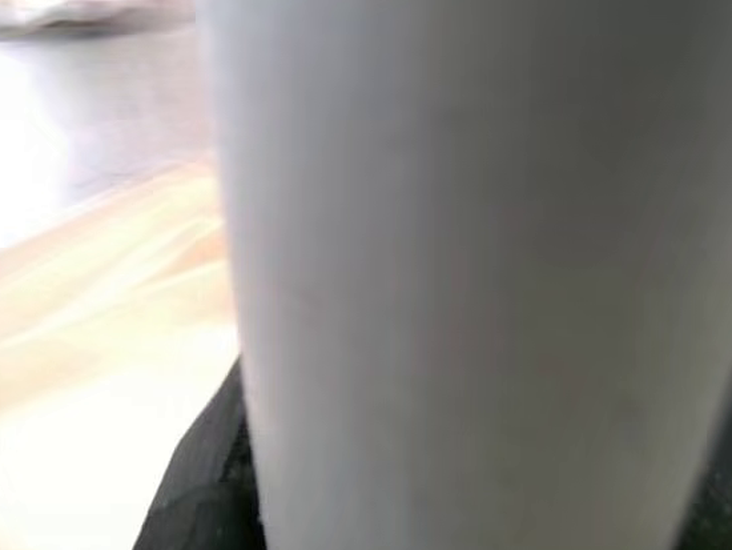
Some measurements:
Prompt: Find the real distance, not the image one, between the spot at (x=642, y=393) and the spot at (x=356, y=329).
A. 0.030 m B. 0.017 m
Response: A

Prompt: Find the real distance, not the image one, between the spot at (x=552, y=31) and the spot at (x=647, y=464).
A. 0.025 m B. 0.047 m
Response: B

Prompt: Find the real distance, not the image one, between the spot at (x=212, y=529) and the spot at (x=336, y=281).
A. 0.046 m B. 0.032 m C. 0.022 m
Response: B

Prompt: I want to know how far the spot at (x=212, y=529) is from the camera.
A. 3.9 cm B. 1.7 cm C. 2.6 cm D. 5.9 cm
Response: D

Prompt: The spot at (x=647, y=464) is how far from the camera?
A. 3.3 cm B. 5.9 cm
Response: B

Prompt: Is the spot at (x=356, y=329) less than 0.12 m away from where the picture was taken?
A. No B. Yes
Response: B

